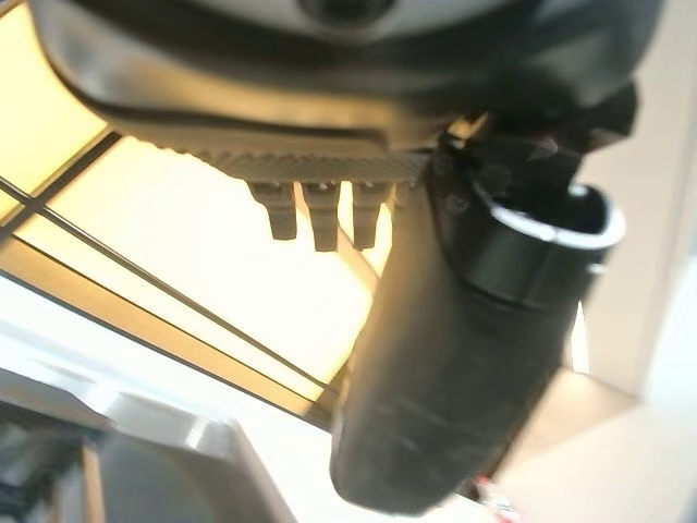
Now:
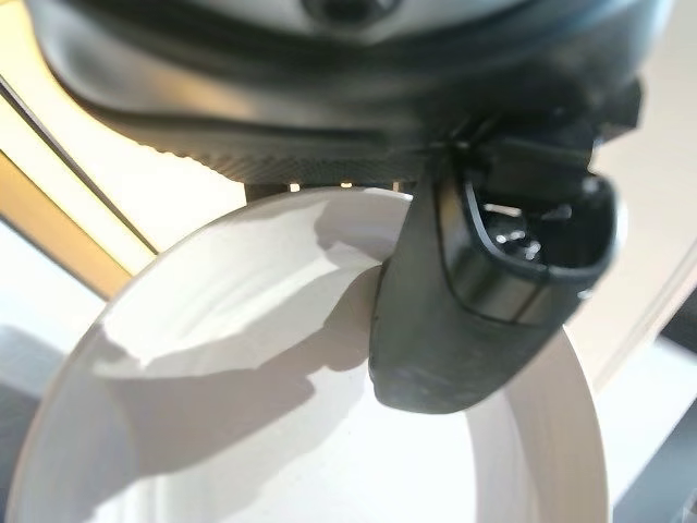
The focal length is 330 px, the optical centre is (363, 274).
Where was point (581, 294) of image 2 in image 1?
on the gripper
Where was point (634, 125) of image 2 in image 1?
on the gripper
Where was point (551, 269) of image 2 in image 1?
on the gripper
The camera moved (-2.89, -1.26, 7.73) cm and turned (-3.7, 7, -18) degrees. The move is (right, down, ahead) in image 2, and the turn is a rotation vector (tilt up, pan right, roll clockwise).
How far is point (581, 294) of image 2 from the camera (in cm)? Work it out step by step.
Same point in image 1: it moves with the camera, so can't triangulate
Depth ≈ 5.6 cm
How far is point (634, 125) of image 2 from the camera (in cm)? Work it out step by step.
Same point in image 1: it moves with the camera, so can't triangulate
Depth ≈ 6.0 cm
